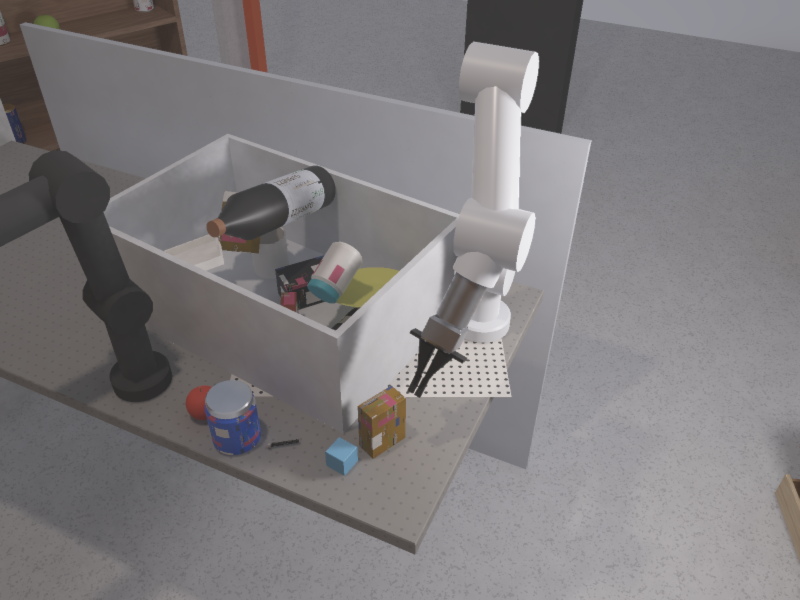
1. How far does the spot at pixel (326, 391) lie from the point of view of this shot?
1.18 metres
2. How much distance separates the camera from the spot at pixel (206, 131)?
1.90 metres
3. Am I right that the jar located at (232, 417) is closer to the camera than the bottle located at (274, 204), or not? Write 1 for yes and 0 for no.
1
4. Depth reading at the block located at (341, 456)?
1.14 metres
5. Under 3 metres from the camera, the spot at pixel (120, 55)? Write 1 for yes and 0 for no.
1
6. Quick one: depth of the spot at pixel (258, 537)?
1.96 metres
